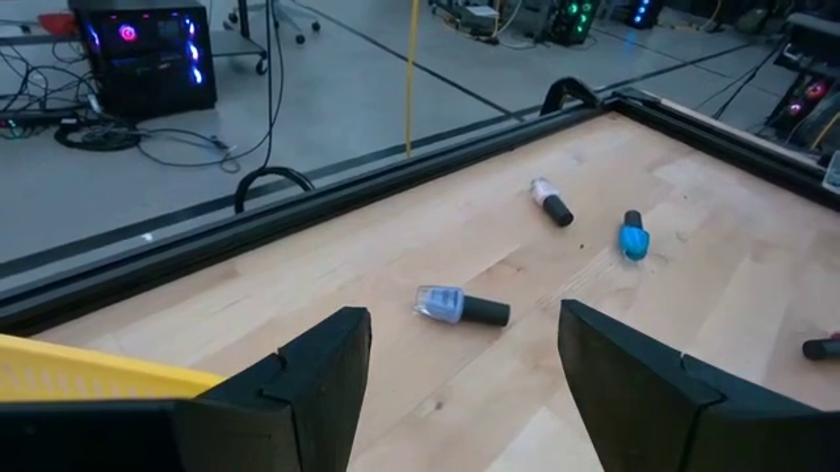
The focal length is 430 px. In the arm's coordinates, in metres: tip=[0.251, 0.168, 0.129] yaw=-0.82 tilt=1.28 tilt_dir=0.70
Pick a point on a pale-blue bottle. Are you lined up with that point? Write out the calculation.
Pale-blue bottle: pixel (458, 306)
Going straight down, the gripper lands: below the image
Gap right in the image ~ 0.034 m
Gap up in the image ~ 0.121 m
Image right, in the arm's axes = (cos(yaw), sin(yaw)) = (cos(-0.82), sin(-0.82)) = (0.682, -0.731)
Image up, in the arm's axes = (-sin(yaw), cos(yaw)) = (0.731, 0.682)
Move = gap right * image right + gap up * image up = 0.034 * (0.682, -0.731) + 0.121 * (0.731, 0.682) = (0.112, 0.058) m
New position = tip + move = (0.251, 0.168) + (0.112, 0.058) = (0.363, 0.226) m
Distance to move = sqrt(0.112**2 + 0.058**2) = 0.126 m
Lined up (within 0.02 m)? 0.126 >= 0.02, so no
